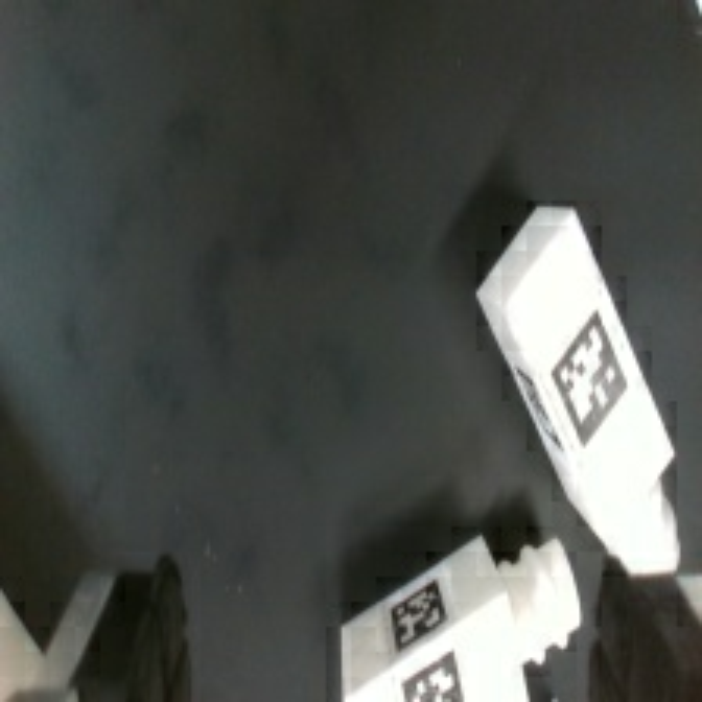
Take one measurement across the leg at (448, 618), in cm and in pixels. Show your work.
Physical span ≈ 8.7 cm
Edge pixels: (352, 618), (578, 618)
Span in pixels = 578 - 352 = 226 px
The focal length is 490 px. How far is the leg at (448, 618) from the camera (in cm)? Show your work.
Distance from the camera = focal length * physical span / span in pixels = 490 * 8.7 / 226 = 18.9 cm
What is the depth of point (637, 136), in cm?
19.4
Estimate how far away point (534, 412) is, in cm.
19.3
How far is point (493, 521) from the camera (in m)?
0.206
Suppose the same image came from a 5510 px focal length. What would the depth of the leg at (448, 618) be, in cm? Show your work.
Distance from the camera = focal length * physical span / span in pixels = 5510 * 8.7 / 226 = 212.1 cm
